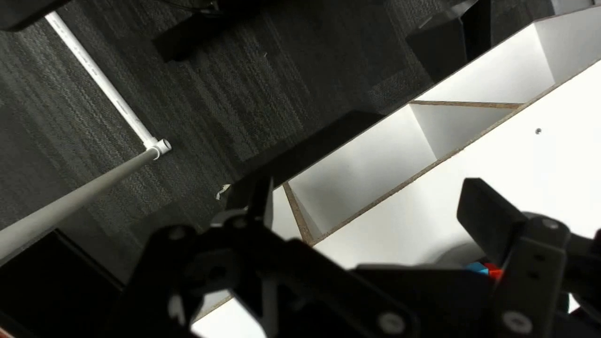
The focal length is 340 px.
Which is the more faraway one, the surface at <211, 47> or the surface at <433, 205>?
The surface at <211, 47>
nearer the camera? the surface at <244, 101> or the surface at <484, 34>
The surface at <484, 34>
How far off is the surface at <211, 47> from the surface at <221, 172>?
Approximately 418mm
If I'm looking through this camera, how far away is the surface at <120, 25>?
Approximately 1041mm
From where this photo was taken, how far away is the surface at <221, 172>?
Approximately 1216mm
